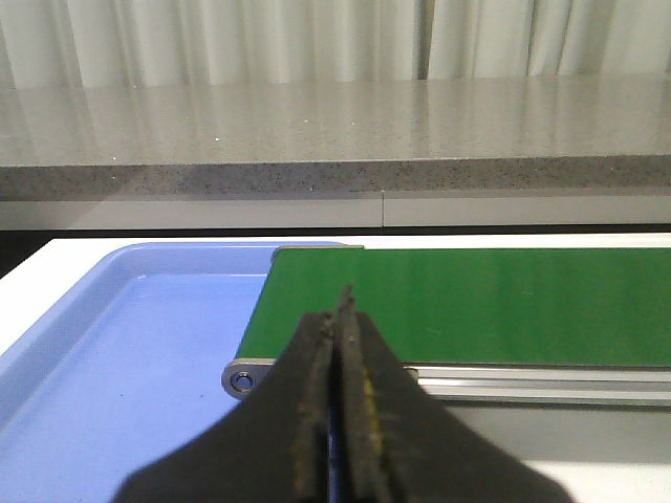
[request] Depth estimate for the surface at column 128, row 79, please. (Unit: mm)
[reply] Approximately 1162 millimetres.
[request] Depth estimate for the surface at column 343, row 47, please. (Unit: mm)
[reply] Approximately 1103 millimetres.
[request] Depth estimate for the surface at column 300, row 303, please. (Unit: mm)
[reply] Approximately 366 millimetres.
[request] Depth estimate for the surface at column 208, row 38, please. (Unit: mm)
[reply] Approximately 1110 millimetres.
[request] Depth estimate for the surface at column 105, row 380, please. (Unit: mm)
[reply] Approximately 393 millimetres.
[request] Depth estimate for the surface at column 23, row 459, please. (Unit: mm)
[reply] Approximately 327 millimetres.
